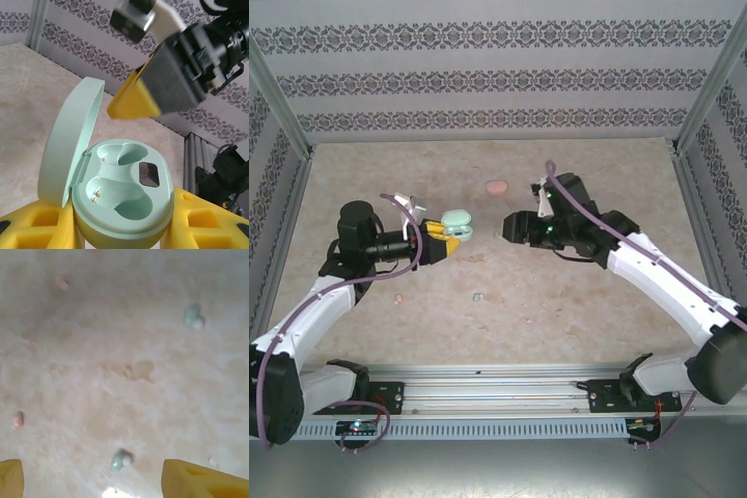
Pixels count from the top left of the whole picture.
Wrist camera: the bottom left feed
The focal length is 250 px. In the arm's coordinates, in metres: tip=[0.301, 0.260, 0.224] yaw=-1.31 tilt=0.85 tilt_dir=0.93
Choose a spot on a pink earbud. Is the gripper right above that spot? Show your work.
Pink earbud: at (61, 282)
Where the gripper would land: (208, 439)
Offset right in the image ≈ -0.191 m
Offset up in the image ≈ 0.236 m
Image right, in the arm's axes = (cos(yaw), sin(yaw)) = (cos(-1.31), sin(-1.31)) = (0.258, -0.966)
Image up, in the arm's axes = (-sin(yaw), cos(yaw)) = (0.966, 0.258)
Move = offset right × image right + offset up × image up = -0.191 × (0.258, -0.966) + 0.236 × (0.966, 0.258) = (0.179, 0.245) m
New position = tip + move = (0.301, 0.260) + (0.179, 0.245) = (0.480, 0.505) m
Distance to move = √(0.179² + 0.245²) = 0.303 m
Lined up (within 0.02 m)? 0.303 ≥ 0.02, so no
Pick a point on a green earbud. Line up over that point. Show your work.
Green earbud: at (194, 315)
Where the gripper would land: (208, 439)
Offset right in the image ≈ -0.002 m
Offset up in the image ≈ 0.137 m
Image right, in the arm's axes = (cos(yaw), sin(yaw)) = (cos(-1.31), sin(-1.31)) = (0.258, -0.966)
Image up, in the arm's axes = (-sin(yaw), cos(yaw)) = (0.966, 0.258)
Move = offset right × image right + offset up × image up = -0.002 × (0.258, -0.966) + 0.137 × (0.966, 0.258) = (0.132, 0.037) m
New position = tip + move = (0.301, 0.260) + (0.132, 0.037) = (0.433, 0.297) m
Distance to move = √(0.132² + 0.037²) = 0.137 m
Already lined up (within 0.02 m)? 0.137 ≥ 0.02, so no
